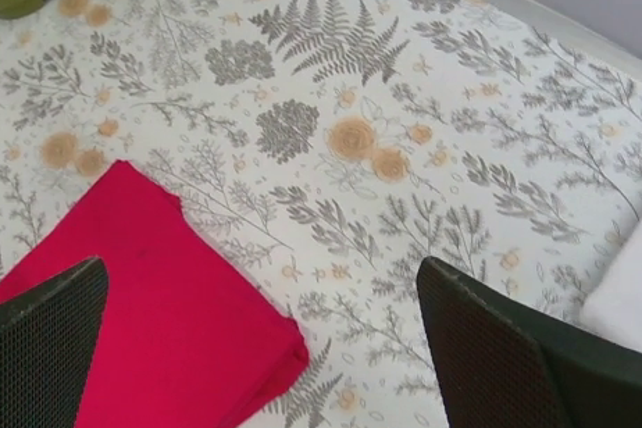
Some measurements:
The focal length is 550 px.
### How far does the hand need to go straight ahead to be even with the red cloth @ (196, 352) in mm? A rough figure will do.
99 millimeters

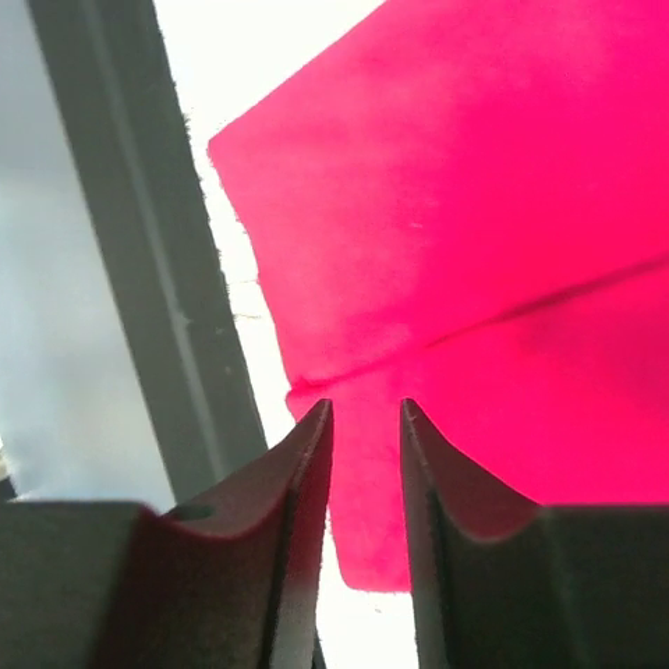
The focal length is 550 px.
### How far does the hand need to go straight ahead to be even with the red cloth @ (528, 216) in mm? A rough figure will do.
64 millimeters

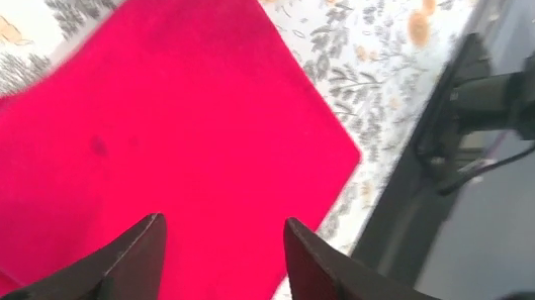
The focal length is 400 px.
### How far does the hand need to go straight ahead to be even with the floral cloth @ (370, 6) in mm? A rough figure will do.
290 millimeters

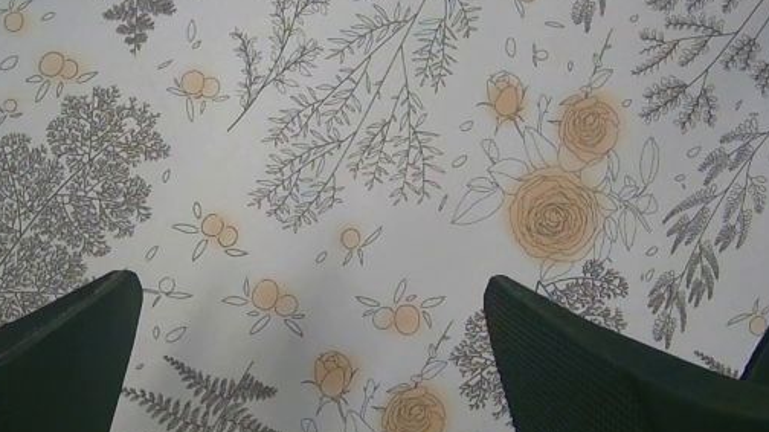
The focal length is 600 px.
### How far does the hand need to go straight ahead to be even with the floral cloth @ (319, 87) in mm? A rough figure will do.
122 millimeters

